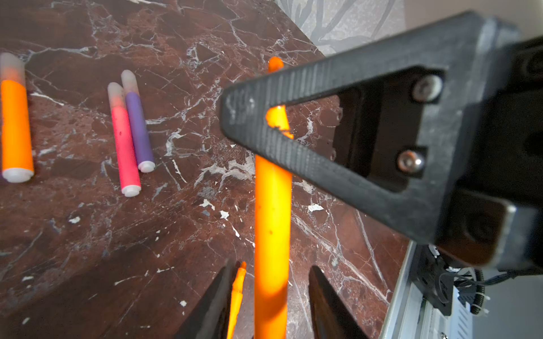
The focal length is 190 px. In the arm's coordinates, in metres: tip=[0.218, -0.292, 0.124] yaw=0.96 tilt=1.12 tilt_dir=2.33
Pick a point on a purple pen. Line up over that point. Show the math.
Purple pen: pixel (140, 137)
Going straight down, the gripper lands at: (269, 278)
Offset right in the image: about -0.109 m
Offset up in the image: about 0.133 m
Image right, in the arm's axes = (cos(yaw), sin(yaw)) = (cos(0.96), sin(0.96)) = (0.574, 0.819)
Image up, in the arm's axes = (-sin(yaw), cos(yaw)) = (-0.819, 0.574)
Move = offset right * image right + offset up * image up = -0.109 * (0.574, 0.819) + 0.133 * (-0.819, 0.574) = (-0.171, -0.013) m
Goal = tip + move = (0.218, -0.292) + (-0.171, -0.013) = (0.047, -0.305) m
Length of the move = sqrt((-0.171)^2 + (-0.013)^2) = 0.171 m
Lined up already (within 0.02 m)? 0.171 >= 0.02, so no
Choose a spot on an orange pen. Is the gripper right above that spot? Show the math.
Orange pen: pixel (274, 179)
Going straight down, the gripper lands at: (269, 278)
Offset right in the image: about -0.017 m, after correcting for the viewing angle (in raw pixels, the point is right of the landing spot)
Offset up in the image: about 0.025 m
Image right, in the arm's axes = (cos(yaw), sin(yaw)) = (cos(0.96), sin(0.96)) = (0.574, 0.819)
Image up, in the arm's axes = (-sin(yaw), cos(yaw)) = (-0.819, 0.574)
Move = offset right * image right + offset up * image up = -0.017 * (0.574, 0.819) + 0.025 * (-0.819, 0.574) = (-0.030, 0.000) m
Goal = tip + move = (0.218, -0.292) + (-0.030, 0.000) = (0.188, -0.292) m
Length of the move = sqrt((-0.030)^2 + 0.000^2) = 0.030 m
Lined up (within 0.02 m)? 0.030 >= 0.02, so no
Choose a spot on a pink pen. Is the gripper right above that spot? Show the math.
Pink pen: pixel (129, 174)
Going straight down, the gripper lands at: (269, 278)
Offset right in the image: about -0.105 m
Offset up in the image: about 0.090 m
Image right, in the arm's axes = (cos(yaw), sin(yaw)) = (cos(0.96), sin(0.96)) = (0.574, 0.819)
Image up, in the arm's axes = (-sin(yaw), cos(yaw)) = (-0.819, 0.574)
Move = offset right * image right + offset up * image up = -0.105 * (0.574, 0.819) + 0.090 * (-0.819, 0.574) = (-0.134, -0.034) m
Goal = tip + move = (0.218, -0.292) + (-0.134, -0.034) = (0.084, -0.326) m
Length of the move = sqrt((-0.134)^2 + (-0.034)^2) = 0.138 m
Lined up (within 0.02 m)? 0.138 >= 0.02, so no
